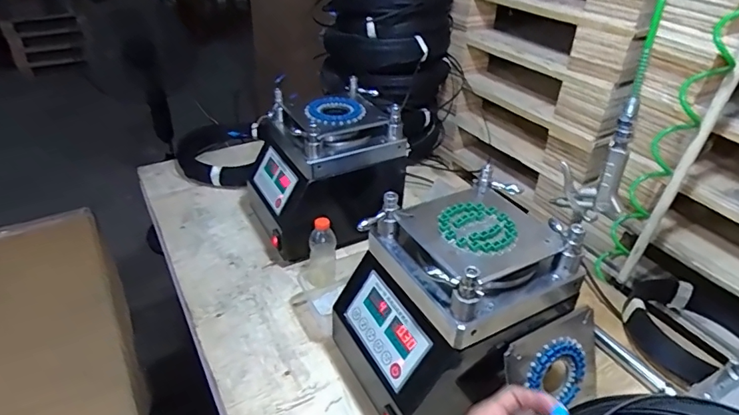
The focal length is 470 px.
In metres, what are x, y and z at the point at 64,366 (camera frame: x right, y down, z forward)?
(-0.666, 0.346, 1.035)

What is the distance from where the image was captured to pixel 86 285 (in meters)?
1.097

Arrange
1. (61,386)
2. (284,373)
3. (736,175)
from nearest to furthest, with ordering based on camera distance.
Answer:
(284,373) → (736,175) → (61,386)

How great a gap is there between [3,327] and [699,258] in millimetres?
1508

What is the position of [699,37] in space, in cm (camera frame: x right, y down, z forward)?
(56.7, -29.2, 81.5)

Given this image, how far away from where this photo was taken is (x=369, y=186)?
1036mm

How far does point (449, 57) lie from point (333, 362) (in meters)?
0.899

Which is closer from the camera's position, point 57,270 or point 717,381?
point 717,381

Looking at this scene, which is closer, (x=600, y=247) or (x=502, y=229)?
(x=502, y=229)

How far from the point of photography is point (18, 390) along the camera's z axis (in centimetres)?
103.1

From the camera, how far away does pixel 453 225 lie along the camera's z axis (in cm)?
64.8

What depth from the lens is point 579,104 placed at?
106.0 cm

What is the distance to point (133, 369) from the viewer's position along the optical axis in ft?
3.588

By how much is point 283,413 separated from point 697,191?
32.01 inches

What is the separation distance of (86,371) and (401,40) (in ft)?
3.513

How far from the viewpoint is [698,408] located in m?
0.375

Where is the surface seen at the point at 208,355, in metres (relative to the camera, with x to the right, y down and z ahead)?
(-0.266, 0.245, 0.786)

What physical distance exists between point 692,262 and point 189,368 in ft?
4.914

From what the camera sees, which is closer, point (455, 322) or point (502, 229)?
point (455, 322)

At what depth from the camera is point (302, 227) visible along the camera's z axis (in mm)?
951

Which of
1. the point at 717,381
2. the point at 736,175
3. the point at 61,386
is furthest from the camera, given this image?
the point at 61,386

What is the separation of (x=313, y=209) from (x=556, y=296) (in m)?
0.482

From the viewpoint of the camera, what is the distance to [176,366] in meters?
1.686
